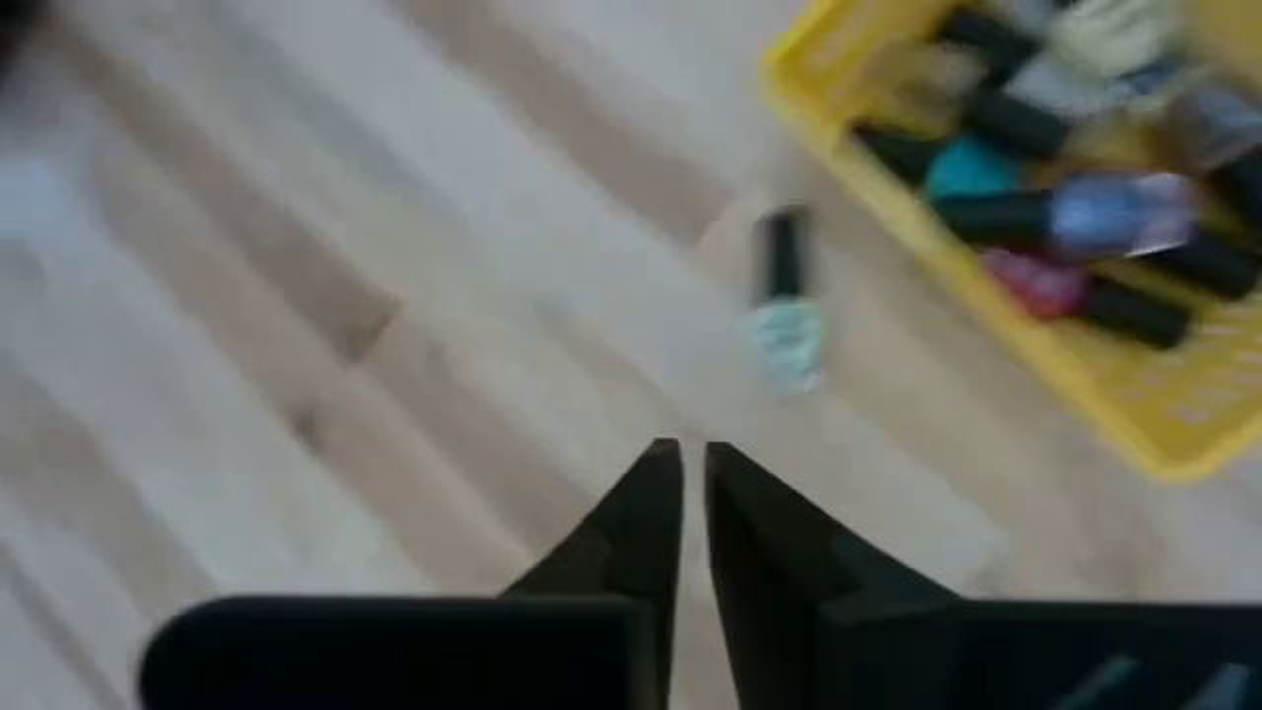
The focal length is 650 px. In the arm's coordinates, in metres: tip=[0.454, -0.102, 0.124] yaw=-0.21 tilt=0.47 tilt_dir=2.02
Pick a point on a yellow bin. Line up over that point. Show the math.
Yellow bin: at (1166, 444)
Where the gripper would land: (768, 415)
Offset right in the picture ~ 0.099 m
Offset up in the picture ~ 0.000 m
Picture right, in the arm's axes = (cos(yaw), sin(yaw)) = (cos(-0.21), sin(-0.21)) = (0.978, -0.208)
Picture up, in the arm's axes = (-sin(yaw), cos(yaw)) = (0.208, 0.978)
Move = offset right * picture right + offset up * picture up = 0.099 * (0.978, -0.208) + 0.000 * (0.208, 0.978) = (0.097, -0.021) m
Target = tip + move = (0.454, -0.102) + (0.097, -0.021) = (0.551, -0.123) m
Distance to move = sqrt(0.097**2 + (-0.021)**2) = 0.099 m
Lined up already (within 0.02 m)? 0.099 >= 0.02, so no
